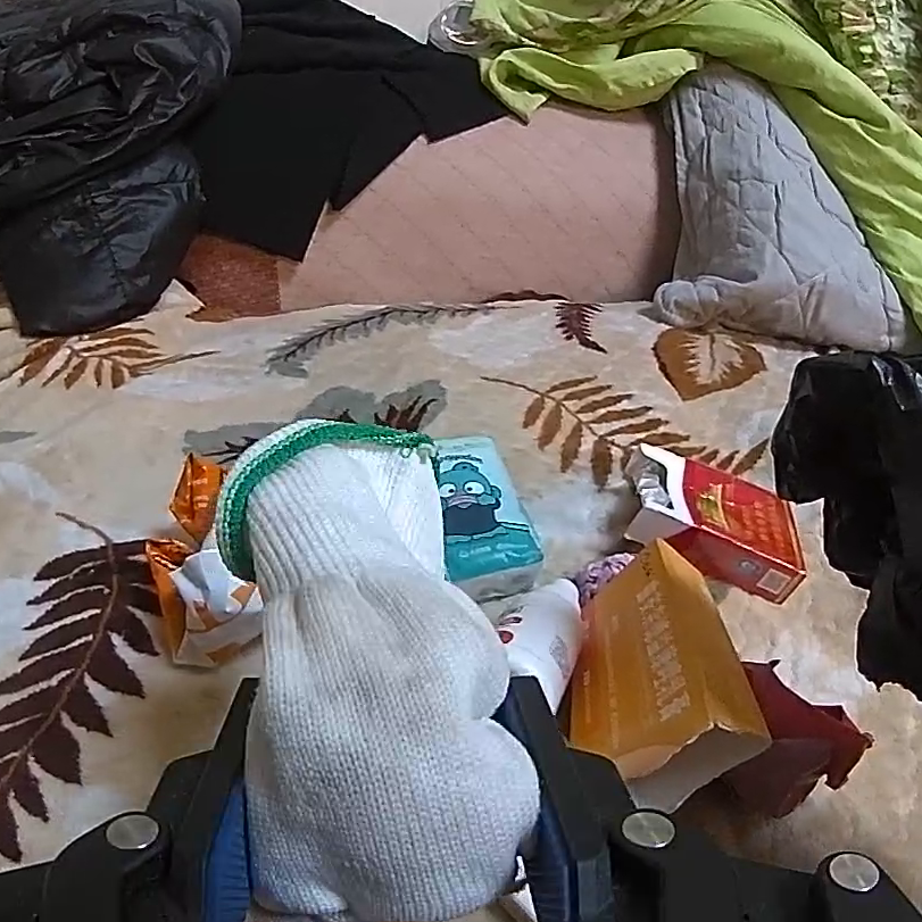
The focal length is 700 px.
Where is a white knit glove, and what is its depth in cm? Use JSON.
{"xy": [373, 669], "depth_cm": 8.9}
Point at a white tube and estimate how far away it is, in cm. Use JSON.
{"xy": [548, 640], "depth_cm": 20.2}
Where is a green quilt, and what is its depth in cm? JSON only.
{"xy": [791, 22], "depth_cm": 55.2}
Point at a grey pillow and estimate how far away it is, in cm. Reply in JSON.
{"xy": [770, 213], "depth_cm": 52.2}
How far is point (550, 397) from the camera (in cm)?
43.1
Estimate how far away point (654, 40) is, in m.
0.583
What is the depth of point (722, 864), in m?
0.067
